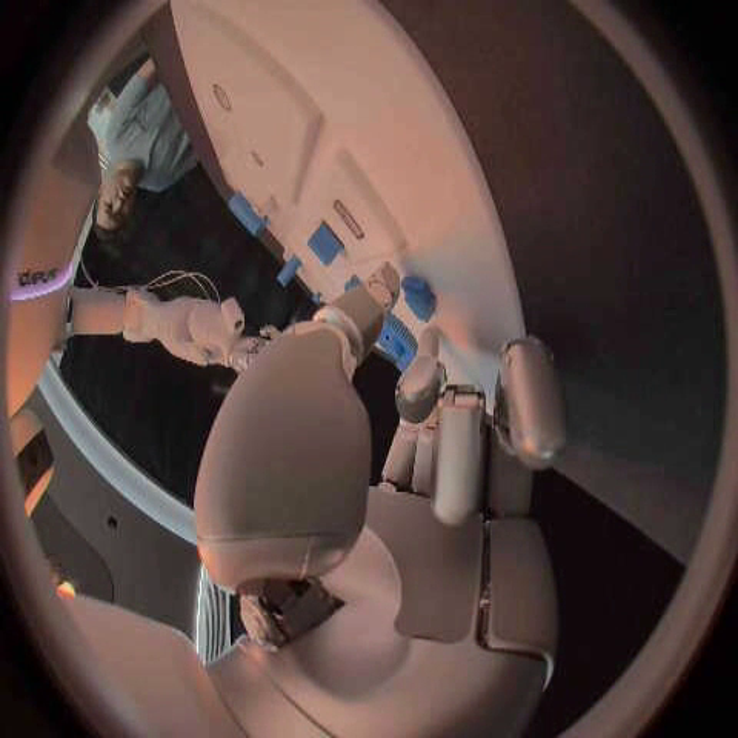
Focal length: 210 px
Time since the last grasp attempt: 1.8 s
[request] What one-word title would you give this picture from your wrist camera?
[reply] Robotics
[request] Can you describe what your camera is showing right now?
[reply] A robotic hand reaches toward small blue pieces on a pale surface, with another robot arm and a person in the background.
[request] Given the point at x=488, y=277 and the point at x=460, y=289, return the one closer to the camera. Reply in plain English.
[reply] In the comparison between the point at x=488, y=277 and the point at x=460, y=289, the closer to the camera is the point at x=488, y=277.
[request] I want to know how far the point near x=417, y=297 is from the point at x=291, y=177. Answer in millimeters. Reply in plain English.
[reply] The 3D distance between the point near x=417, y=297 and the point at x=291, y=177 comes to 110 millimeters.
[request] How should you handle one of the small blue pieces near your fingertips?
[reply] Pinch it gently between fingertips
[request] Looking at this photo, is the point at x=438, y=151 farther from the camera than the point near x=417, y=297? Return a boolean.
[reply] false
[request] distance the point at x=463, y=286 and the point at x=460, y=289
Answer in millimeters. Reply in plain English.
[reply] From the point at x=463, y=286 to the point at x=460, y=289 it is 3 millimeters.
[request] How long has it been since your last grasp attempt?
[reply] 1.8 s
